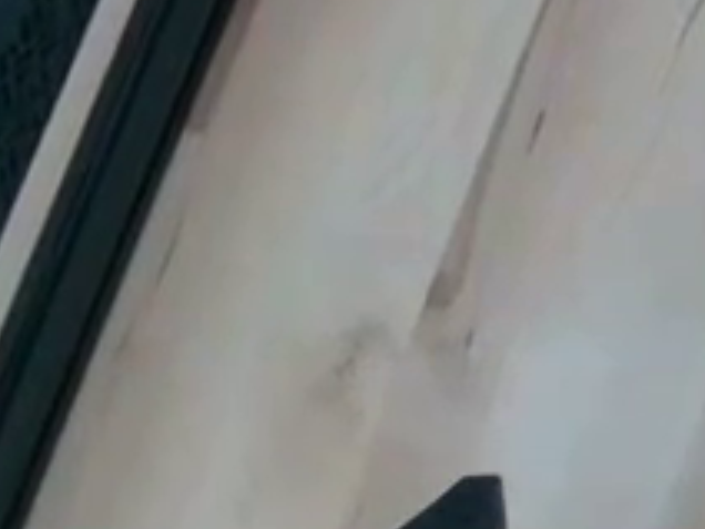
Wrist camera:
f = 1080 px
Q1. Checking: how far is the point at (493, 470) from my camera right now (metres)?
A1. 0.311

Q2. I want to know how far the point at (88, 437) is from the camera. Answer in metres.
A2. 0.355

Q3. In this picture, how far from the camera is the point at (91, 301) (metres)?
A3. 0.354

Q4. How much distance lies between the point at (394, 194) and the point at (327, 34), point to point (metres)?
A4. 0.058

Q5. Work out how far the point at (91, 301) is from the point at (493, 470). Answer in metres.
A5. 0.137

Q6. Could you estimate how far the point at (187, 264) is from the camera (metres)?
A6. 0.355

